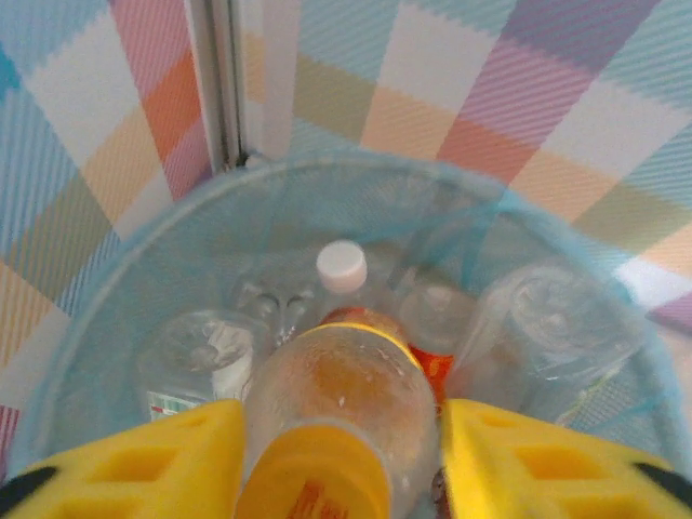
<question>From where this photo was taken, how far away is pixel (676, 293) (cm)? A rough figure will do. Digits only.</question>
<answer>52</answer>
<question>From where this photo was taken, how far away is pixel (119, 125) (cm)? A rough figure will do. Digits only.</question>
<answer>36</answer>
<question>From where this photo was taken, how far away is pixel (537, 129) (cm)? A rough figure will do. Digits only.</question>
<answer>41</answer>
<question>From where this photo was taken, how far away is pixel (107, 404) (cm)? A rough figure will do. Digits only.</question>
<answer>17</answer>
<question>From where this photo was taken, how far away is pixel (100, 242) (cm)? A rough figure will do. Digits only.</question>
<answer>40</answer>
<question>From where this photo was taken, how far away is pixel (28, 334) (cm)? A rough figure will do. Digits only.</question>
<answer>35</answer>
